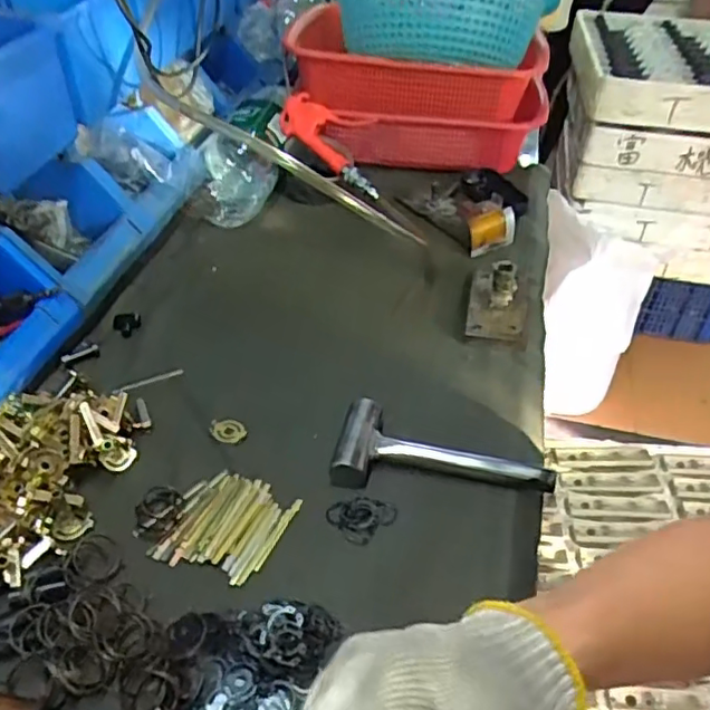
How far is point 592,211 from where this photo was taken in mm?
1602

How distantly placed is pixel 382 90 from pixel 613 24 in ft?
3.837

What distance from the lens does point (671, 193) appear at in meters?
1.553

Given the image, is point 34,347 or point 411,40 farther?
point 411,40

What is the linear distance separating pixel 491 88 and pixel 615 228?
2.917 feet

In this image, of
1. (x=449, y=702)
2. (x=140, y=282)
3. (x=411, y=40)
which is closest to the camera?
(x=449, y=702)

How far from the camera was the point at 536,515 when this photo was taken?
520 millimetres

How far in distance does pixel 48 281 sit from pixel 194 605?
14.10 inches

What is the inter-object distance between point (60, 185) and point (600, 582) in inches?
26.41

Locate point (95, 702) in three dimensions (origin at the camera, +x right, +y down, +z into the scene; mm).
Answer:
(-161, 216, 411)

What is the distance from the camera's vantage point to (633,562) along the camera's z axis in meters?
0.372

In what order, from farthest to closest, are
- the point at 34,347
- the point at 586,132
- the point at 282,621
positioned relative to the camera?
the point at 586,132 > the point at 34,347 > the point at 282,621

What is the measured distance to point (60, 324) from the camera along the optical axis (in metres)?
0.630

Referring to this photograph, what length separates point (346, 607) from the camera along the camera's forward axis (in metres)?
0.467

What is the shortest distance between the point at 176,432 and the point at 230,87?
65.8cm

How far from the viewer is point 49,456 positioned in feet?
1.680

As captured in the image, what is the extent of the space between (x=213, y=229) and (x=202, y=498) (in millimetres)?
422

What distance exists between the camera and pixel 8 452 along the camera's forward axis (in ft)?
1.722

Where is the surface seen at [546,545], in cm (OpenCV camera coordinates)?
(27.5, 27.3, 94.9)

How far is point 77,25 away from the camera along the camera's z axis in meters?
0.660

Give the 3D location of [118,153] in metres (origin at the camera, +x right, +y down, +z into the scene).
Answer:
(-0.303, -0.258, 0.848)

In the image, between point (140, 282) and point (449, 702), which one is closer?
point (449, 702)

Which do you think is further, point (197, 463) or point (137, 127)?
point (137, 127)
